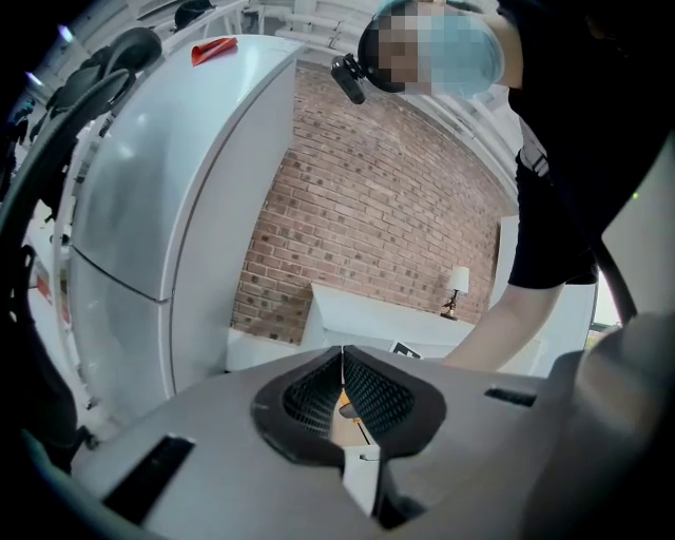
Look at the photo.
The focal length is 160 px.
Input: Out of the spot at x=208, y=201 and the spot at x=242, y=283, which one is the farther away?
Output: the spot at x=242, y=283
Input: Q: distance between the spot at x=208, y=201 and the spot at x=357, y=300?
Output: Around 71.0 cm.
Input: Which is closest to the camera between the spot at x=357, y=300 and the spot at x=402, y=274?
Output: The spot at x=357, y=300 is closer to the camera.
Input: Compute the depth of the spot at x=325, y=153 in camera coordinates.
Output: 88.3 cm or so.
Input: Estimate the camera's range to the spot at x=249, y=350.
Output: About 81.5 cm.
